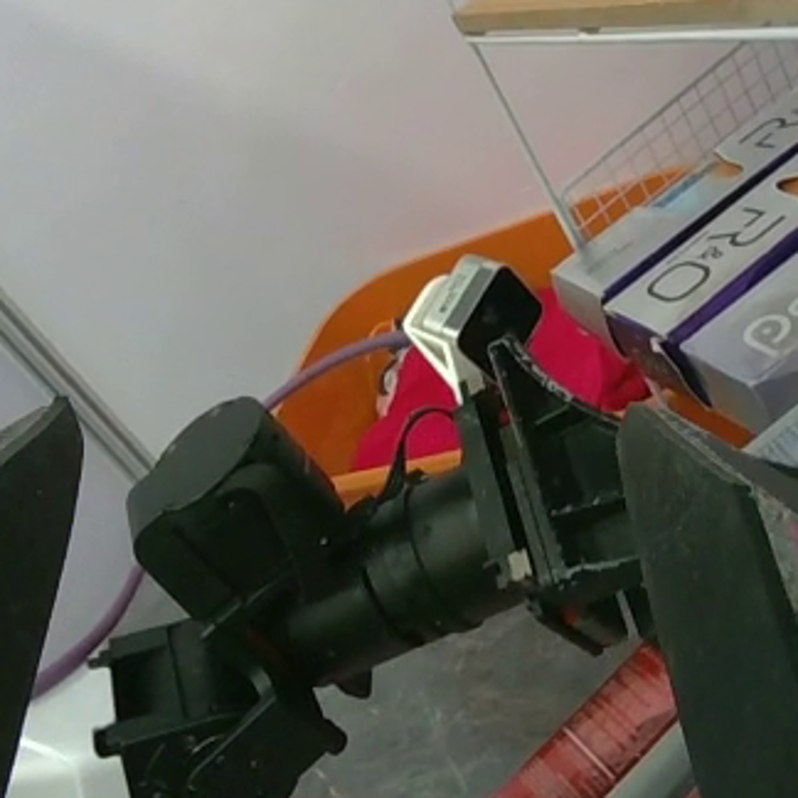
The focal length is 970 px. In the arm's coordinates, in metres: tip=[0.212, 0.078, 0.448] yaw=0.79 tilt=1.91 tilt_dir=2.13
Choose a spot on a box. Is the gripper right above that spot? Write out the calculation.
Box: pixel (772, 134)
Where the gripper would land: (435, 543)
Offset right in the image ≈ 0.142 m
Offset up in the image ≈ 0.314 m
Image right, in the arm's axes = (cos(yaw), sin(yaw)) = (cos(0.79), sin(0.79)) = (0.704, 0.710)
Image up, in the arm's axes = (-sin(yaw), cos(yaw)) = (-0.710, 0.704)
Move = offset right * image right + offset up * image up = 0.142 * (0.704, 0.710) + 0.314 * (-0.710, 0.704) = (-0.123, 0.322) m
New position = tip + move = (0.212, 0.078) + (-0.123, 0.322) = (0.089, 0.400) m
Distance to move = sqrt((-0.123)^2 + 0.322^2) = 0.345 m
Lined up (within 0.02 m)? 0.345 >= 0.02, so no
